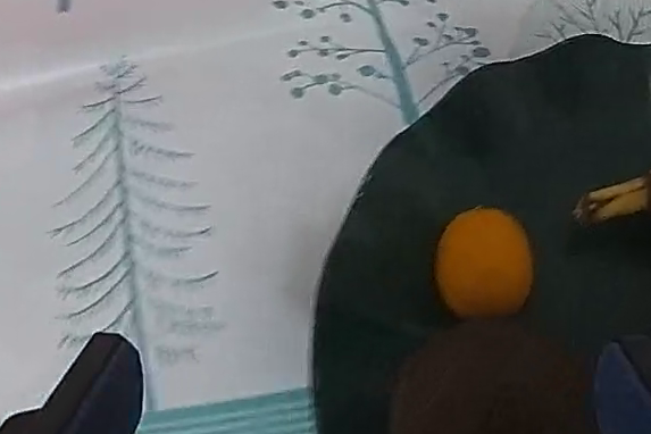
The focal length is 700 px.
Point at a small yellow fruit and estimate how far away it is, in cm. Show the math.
Position in the image: (481, 256)
Endpoints: (435, 262), (532, 262)
Size in the image = 532 − 435 = 97 px
Actual size ≈ 3.1 cm
Distance = focal length × actual size ÷ size in the image = 700 × 3.1 ÷ 97 = 22.4 cm
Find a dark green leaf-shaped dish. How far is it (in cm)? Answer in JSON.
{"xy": [564, 123], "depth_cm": 25.1}
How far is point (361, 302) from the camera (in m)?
0.215
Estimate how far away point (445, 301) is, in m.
0.219
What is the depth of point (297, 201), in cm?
25.5
